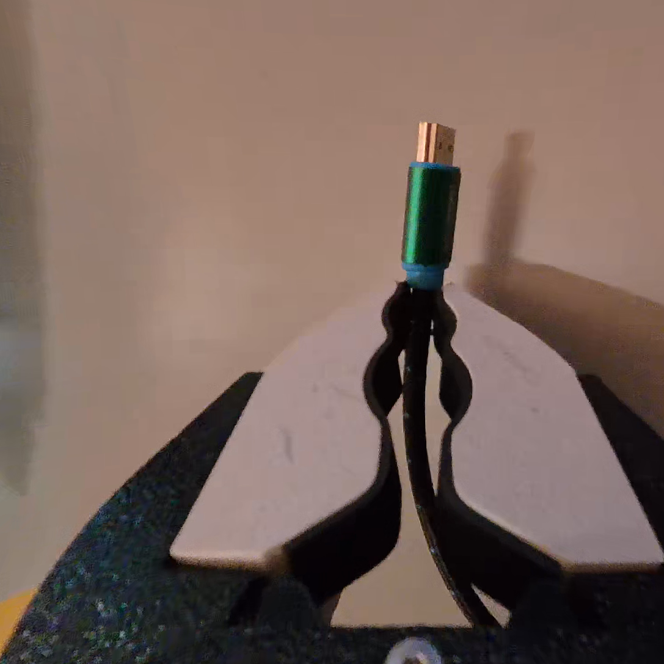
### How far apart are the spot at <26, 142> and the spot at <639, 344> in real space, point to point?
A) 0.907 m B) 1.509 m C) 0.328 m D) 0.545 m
C

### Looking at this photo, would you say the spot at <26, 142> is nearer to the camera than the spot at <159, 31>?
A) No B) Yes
A

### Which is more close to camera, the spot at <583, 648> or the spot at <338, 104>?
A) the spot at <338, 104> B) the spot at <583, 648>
B

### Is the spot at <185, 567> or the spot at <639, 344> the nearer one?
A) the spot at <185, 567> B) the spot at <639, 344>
A

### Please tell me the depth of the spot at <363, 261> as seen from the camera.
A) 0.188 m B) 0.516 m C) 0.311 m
A

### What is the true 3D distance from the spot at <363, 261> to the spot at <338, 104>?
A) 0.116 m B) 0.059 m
B

